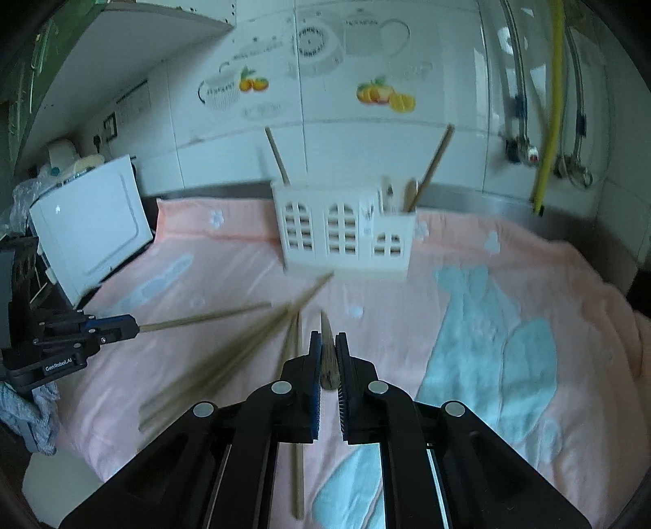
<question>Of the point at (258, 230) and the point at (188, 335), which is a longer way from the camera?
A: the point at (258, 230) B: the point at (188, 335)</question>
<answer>A</answer>
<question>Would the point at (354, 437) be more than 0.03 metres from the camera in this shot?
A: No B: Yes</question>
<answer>B</answer>
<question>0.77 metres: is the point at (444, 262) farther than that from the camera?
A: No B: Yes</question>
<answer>A</answer>
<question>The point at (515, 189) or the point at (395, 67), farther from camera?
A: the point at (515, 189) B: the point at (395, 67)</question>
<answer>A</answer>
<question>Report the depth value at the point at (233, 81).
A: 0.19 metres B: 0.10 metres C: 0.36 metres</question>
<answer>C</answer>
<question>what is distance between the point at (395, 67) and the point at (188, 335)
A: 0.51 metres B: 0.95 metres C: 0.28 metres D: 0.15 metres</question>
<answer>A</answer>
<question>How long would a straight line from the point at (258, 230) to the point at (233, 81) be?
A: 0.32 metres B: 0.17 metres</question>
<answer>A</answer>
